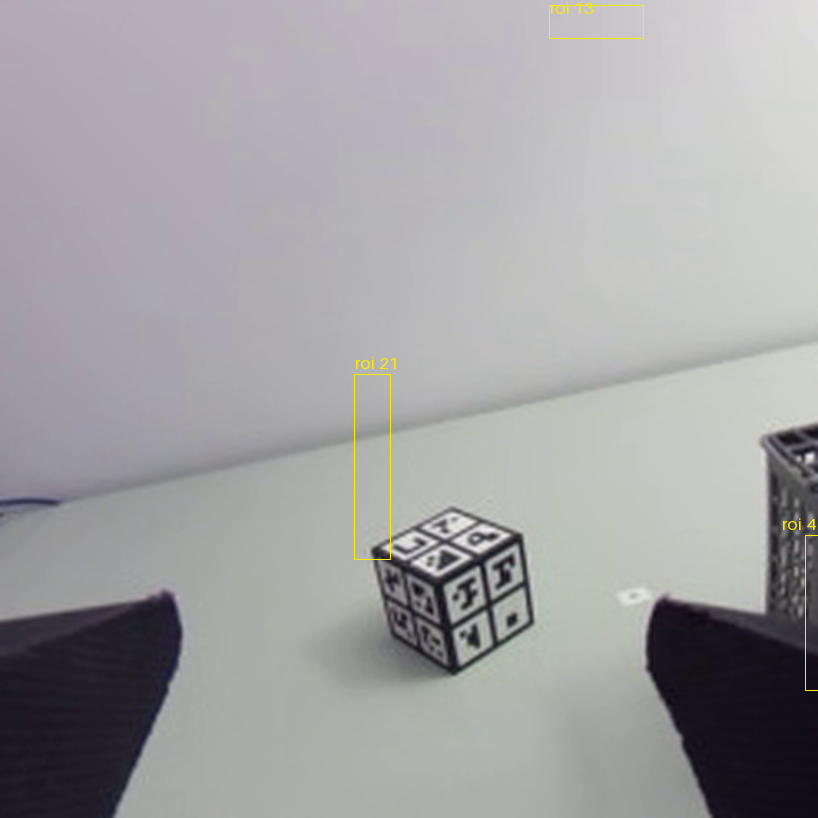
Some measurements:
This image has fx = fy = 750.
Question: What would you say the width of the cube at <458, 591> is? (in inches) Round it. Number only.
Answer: 3

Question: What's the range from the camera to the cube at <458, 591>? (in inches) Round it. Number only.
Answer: 15

